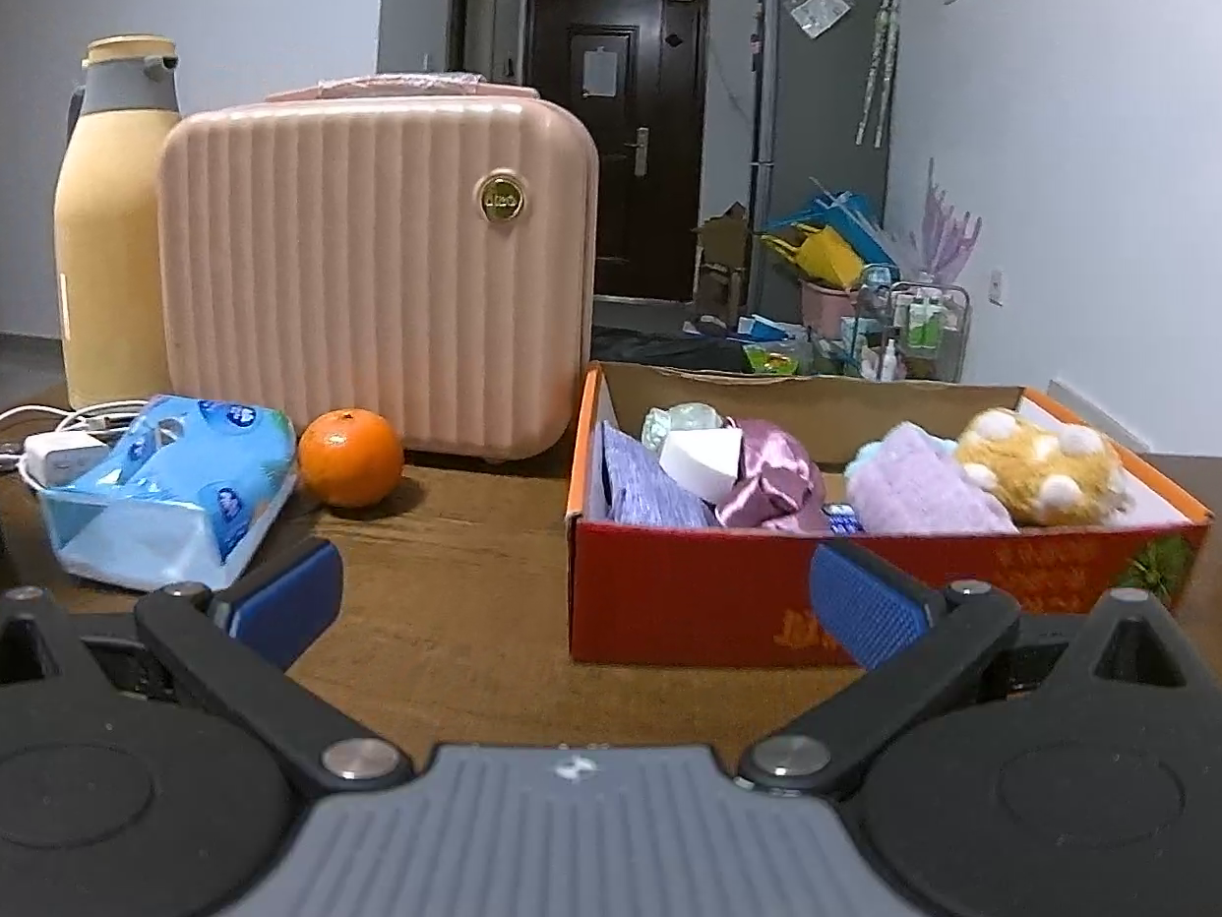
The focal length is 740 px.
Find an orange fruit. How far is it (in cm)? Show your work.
Location: (349, 451)
Edge pixels: (351, 409), (351, 509)
Apparent span = 509 − 409 = 100 px
Physical span ≈ 5.7 cm
Distance = focal length × physical span / apparent span = 740 × 5.7 / 100 = 42.2 cm
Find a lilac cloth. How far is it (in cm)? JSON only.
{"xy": [776, 495], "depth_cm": 30.8}
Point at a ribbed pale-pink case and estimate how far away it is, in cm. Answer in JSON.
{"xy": [344, 259], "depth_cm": 43.5}
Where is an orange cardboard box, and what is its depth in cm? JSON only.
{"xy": [656, 597], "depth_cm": 27.5}
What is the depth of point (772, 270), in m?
2.864
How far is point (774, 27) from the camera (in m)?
2.636
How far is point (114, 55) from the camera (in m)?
0.455
